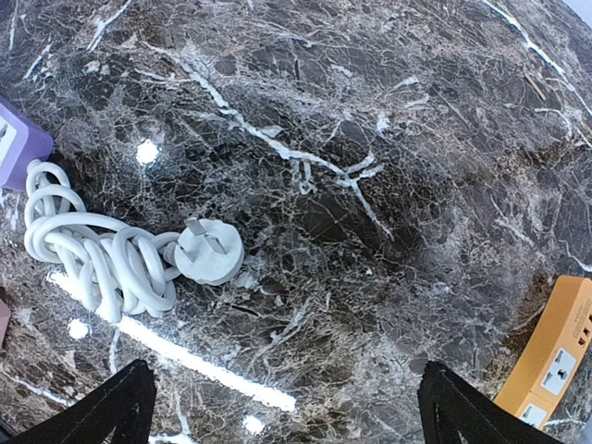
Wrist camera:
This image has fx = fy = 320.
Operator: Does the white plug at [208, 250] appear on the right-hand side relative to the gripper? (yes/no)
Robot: no
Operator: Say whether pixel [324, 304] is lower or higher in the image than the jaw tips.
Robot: higher
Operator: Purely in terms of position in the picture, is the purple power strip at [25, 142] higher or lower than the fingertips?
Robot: higher
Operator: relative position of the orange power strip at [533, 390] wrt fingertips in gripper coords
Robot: 19 cm to the right, then 10 cm down, then 3 cm forward
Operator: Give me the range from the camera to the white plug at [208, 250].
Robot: 15 cm
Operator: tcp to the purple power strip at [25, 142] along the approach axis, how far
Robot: 11 cm
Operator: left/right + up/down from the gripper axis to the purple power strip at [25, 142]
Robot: 18 cm to the left, then 7 cm up
